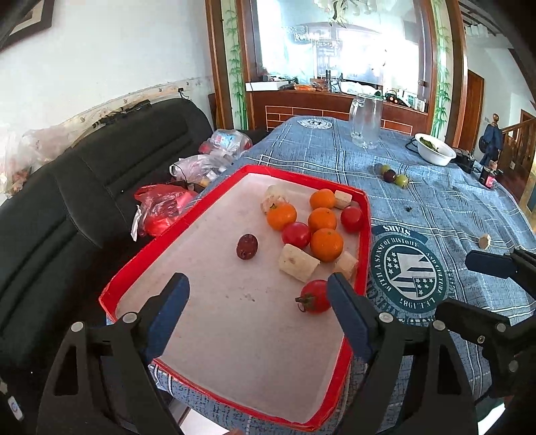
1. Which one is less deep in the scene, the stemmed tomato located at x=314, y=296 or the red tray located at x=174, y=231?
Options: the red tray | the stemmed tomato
the stemmed tomato
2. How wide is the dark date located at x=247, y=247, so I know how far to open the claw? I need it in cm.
2.1 centimetres
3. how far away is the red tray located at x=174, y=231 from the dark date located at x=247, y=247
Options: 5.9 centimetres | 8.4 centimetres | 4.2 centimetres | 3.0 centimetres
8.4 centimetres
